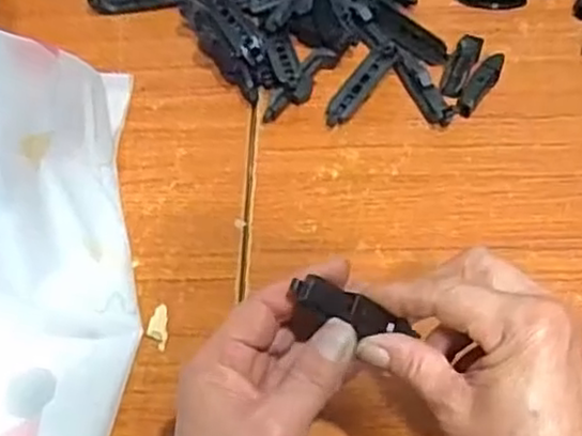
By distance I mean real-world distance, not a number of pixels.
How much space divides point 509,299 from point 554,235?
0.629ft

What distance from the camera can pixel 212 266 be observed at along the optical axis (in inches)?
18.67

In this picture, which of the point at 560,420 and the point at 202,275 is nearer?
the point at 560,420

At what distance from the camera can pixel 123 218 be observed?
0.489 m

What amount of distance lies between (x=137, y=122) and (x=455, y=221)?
0.234 meters

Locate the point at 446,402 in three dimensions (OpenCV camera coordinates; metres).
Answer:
(0.066, 0.079, 0.304)

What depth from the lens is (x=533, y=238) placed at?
470mm

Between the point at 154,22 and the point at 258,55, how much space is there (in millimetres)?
98

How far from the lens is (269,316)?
34.6cm

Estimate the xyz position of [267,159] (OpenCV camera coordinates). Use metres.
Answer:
(-0.015, -0.037, 0.518)

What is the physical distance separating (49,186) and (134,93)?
13.4cm

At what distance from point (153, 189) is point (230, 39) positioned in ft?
0.407

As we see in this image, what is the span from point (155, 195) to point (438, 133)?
0.645ft

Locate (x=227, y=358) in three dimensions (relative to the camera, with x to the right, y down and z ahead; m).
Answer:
(-0.028, 0.064, 0.327)

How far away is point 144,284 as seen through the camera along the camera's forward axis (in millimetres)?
471

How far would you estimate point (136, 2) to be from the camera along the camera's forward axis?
0.598 meters

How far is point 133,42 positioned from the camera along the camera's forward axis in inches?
23.17

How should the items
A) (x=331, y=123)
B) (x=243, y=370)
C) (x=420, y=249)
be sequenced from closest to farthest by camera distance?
1. (x=243, y=370)
2. (x=420, y=249)
3. (x=331, y=123)

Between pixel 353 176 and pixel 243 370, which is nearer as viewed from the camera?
pixel 243 370

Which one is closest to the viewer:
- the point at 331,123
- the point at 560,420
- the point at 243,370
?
the point at 560,420

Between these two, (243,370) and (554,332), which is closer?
(554,332)

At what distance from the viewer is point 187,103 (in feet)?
1.818

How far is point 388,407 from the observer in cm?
41.0
